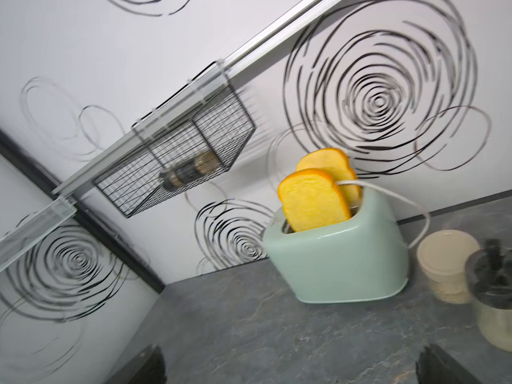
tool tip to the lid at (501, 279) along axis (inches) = 5.9
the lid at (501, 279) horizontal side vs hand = right
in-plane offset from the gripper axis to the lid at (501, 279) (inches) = 8.4 right, 3.7 down
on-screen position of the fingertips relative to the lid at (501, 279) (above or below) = below
